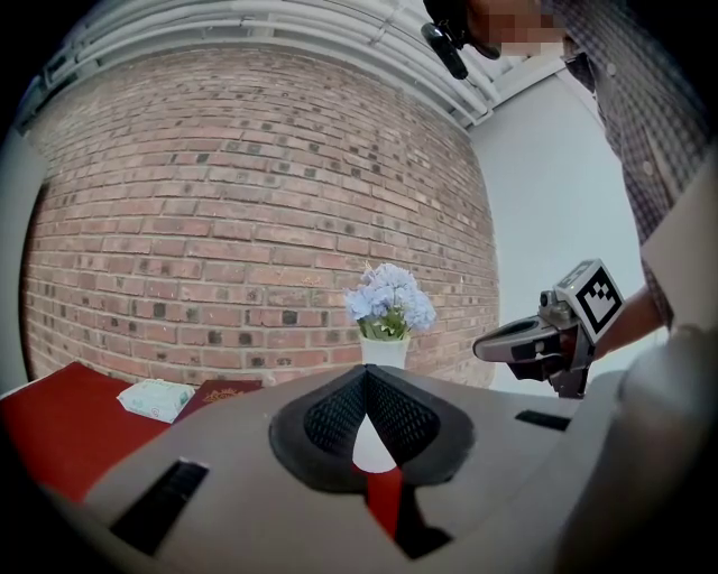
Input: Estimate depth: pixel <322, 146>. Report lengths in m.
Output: 0.507
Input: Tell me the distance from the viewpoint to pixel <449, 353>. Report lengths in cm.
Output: 73.1
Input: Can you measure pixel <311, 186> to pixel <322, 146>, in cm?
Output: 19.2
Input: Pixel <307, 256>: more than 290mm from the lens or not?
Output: yes
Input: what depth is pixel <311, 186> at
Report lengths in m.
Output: 0.487
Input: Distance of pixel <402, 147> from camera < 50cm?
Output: no
